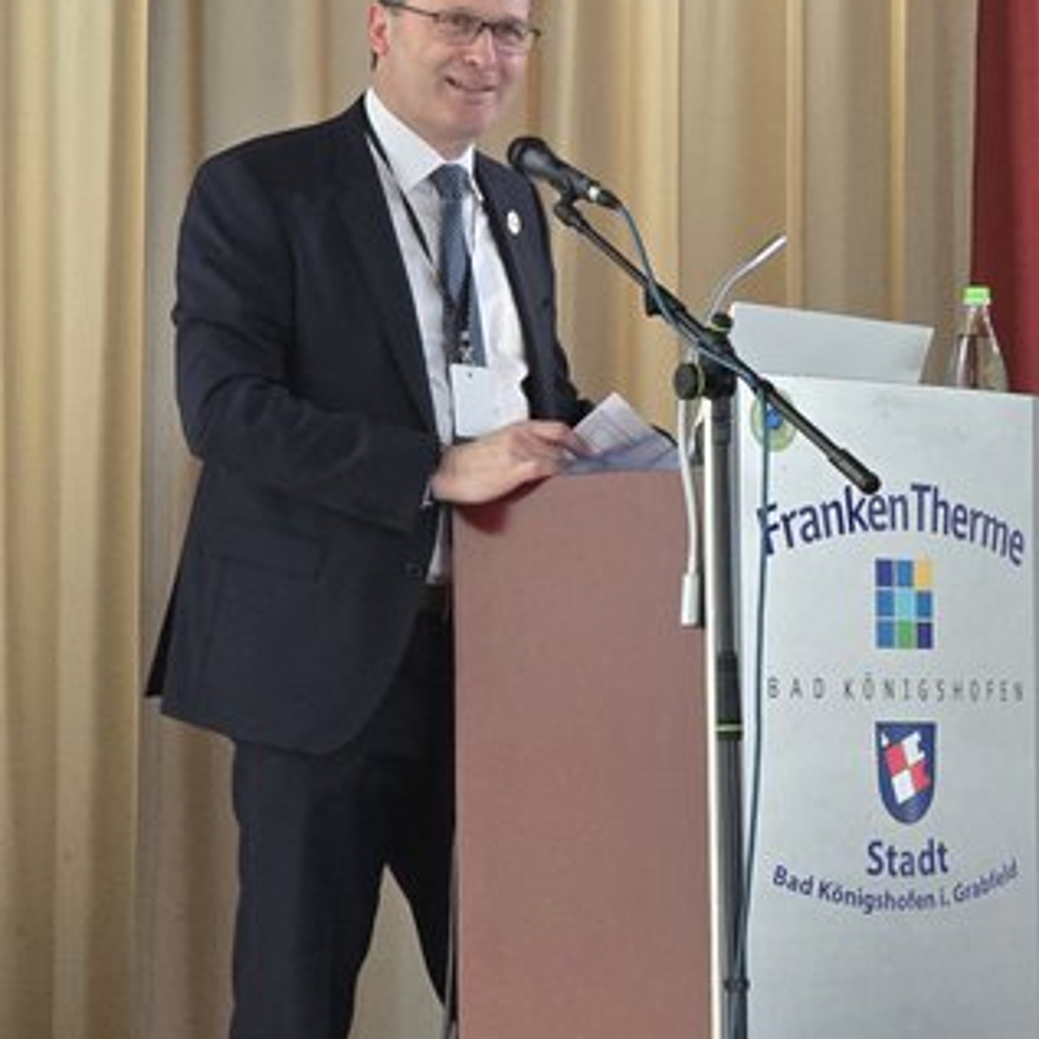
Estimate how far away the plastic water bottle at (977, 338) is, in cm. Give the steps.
Endpoints: (978, 284), (977, 391)
Actual size ≈ 13.7 cm
Size in the image = sqrt((978 - 977)^2 + (391 - 284)^2) = 107 px
Focal length ≈ 3220 px
Depth = focal length * actual size / size in the image = 3220 * 13.7 / 107 = 412.3 cm
